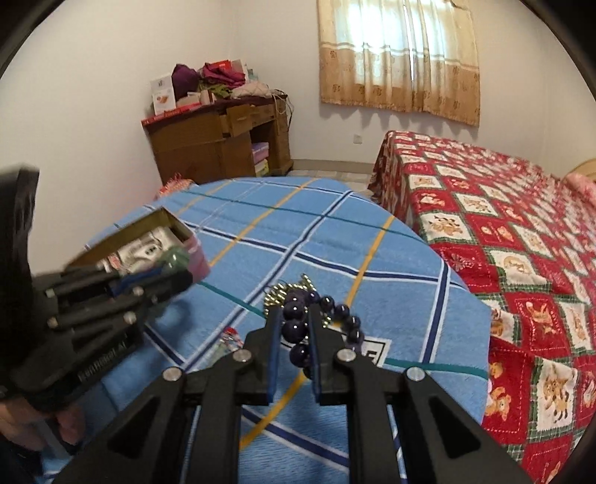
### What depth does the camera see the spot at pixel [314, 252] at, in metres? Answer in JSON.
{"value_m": 0.242}

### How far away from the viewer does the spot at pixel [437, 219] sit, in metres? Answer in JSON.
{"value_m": 0.310}

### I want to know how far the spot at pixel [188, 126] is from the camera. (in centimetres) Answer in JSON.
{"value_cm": 104.3}

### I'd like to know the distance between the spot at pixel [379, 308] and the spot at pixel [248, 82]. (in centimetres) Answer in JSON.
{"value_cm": 180.9}

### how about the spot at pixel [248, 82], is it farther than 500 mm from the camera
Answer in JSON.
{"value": true}

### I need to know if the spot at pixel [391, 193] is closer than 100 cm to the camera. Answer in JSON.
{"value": true}

